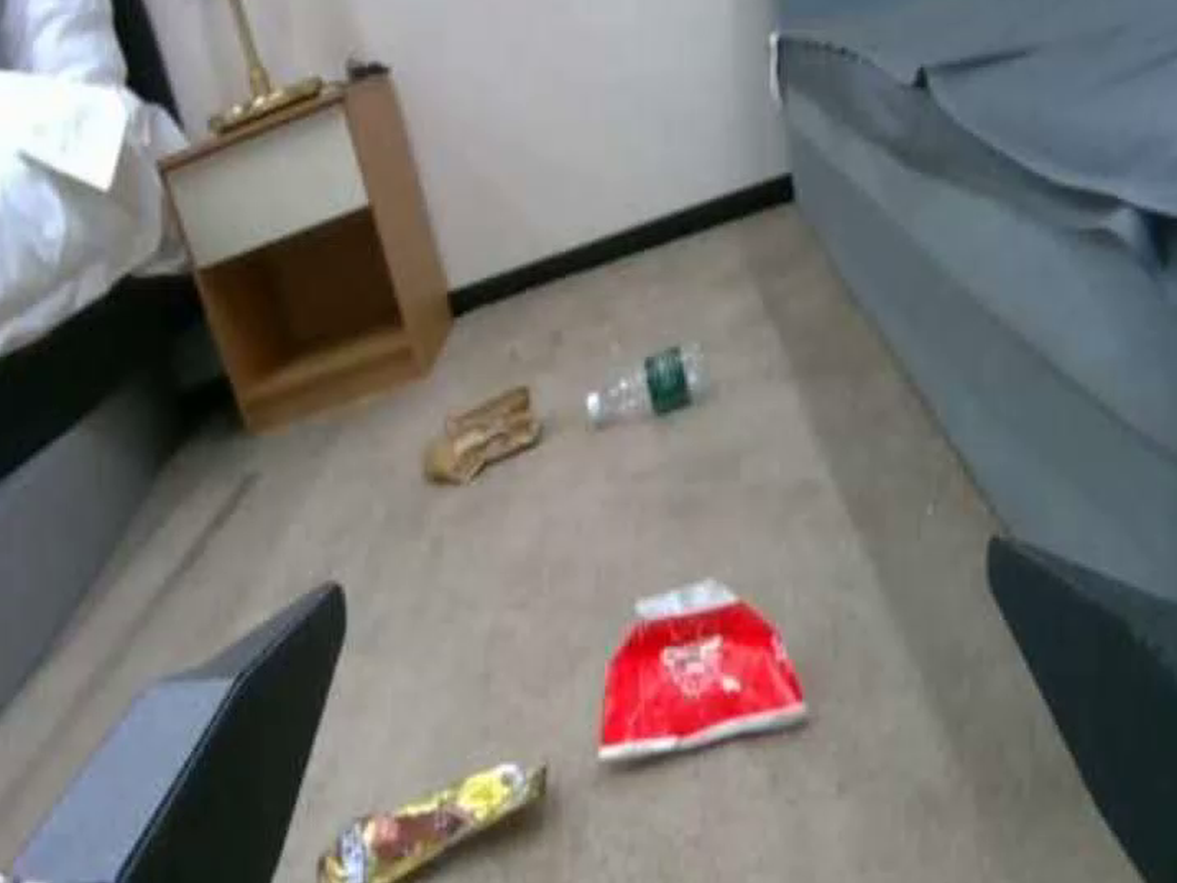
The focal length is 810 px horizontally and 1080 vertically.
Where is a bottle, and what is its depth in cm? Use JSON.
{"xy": [668, 383], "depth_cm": 114.6}
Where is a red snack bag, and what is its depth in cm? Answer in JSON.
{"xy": [701, 671], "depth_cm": 65.8}
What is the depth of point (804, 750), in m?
0.62
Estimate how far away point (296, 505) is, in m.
1.32
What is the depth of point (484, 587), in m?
0.95
